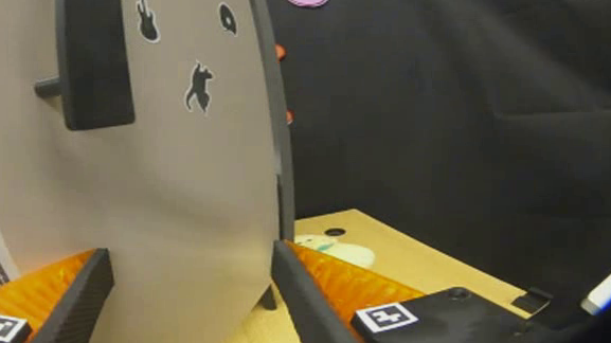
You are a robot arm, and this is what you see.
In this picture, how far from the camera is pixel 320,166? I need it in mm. ~1141 millimeters
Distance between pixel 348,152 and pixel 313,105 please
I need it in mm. ~216 millimeters
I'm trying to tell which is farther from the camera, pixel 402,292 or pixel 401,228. Pixel 401,228
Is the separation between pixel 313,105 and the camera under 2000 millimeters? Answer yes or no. Yes
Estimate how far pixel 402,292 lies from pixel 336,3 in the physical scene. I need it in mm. ~1191 millimeters
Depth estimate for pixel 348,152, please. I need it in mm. ~1162 millimeters
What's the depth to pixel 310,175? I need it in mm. ~1137 millimeters
